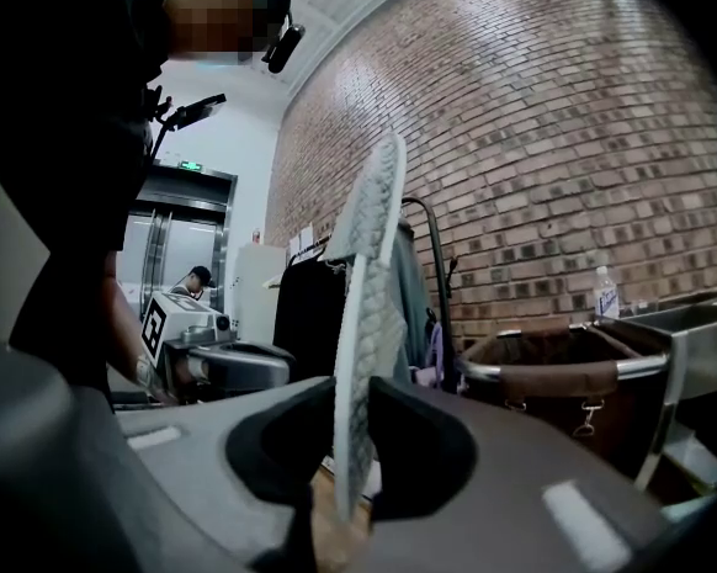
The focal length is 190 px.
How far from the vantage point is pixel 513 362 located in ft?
1.559

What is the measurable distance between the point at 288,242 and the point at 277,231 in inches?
16.58

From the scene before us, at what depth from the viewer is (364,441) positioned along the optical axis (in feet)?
0.311

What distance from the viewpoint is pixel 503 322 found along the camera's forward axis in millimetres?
539

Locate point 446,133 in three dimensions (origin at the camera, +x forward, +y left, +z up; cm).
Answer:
(68.0, -41.2, 71.1)

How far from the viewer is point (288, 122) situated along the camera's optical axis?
2.422 meters

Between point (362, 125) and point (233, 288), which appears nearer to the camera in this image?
point (362, 125)

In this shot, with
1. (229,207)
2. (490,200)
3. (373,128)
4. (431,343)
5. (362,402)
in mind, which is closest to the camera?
(362,402)

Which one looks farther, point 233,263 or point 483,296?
point 233,263

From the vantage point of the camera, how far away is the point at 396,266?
1.402 ft

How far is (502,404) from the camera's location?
0.201 metres

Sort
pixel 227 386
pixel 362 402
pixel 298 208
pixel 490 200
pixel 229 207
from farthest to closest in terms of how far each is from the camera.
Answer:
pixel 229 207 > pixel 298 208 > pixel 490 200 > pixel 227 386 > pixel 362 402

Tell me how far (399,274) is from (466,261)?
0.357m

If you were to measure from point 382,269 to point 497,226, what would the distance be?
0.694m

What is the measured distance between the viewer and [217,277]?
7.104ft

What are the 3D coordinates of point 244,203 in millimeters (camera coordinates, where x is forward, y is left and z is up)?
(2351, 1666, 1212)

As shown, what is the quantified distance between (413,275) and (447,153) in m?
0.626

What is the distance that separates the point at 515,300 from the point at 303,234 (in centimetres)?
156.2

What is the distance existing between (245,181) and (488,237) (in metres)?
3.151

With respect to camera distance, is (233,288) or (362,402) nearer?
(362,402)

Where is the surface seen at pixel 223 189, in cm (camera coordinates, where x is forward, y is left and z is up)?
(221.1, 198.7, 144.1)

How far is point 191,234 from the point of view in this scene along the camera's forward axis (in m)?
1.993

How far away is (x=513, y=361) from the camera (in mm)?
476
